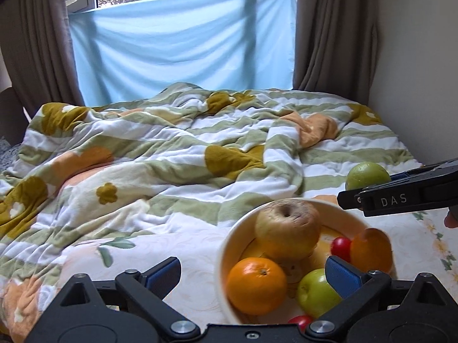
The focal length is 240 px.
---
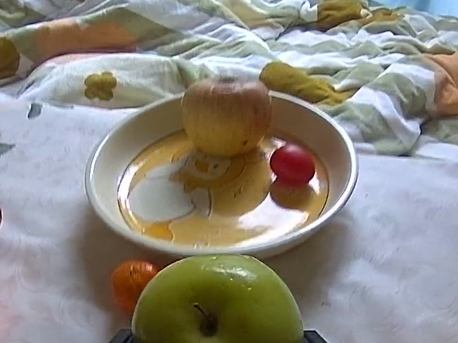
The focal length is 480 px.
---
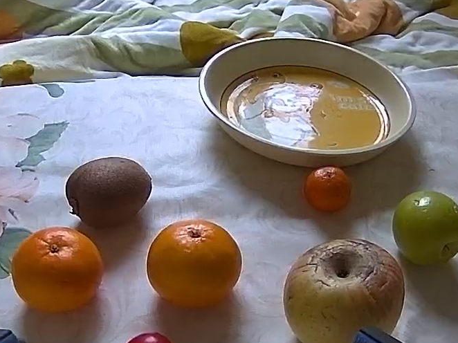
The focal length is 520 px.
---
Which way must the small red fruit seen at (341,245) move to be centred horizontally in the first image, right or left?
left
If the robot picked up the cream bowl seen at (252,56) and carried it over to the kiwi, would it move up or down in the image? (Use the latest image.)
down
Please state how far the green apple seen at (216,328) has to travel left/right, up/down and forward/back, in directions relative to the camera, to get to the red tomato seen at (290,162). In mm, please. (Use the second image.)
right: 55 millimeters, up: 72 millimeters, forward: 226 millimeters
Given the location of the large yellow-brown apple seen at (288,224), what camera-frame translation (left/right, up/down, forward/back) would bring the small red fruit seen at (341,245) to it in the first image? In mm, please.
left: 66 millimeters, up: 26 millimeters, back: 26 millimeters
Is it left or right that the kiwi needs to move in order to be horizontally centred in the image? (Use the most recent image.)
right
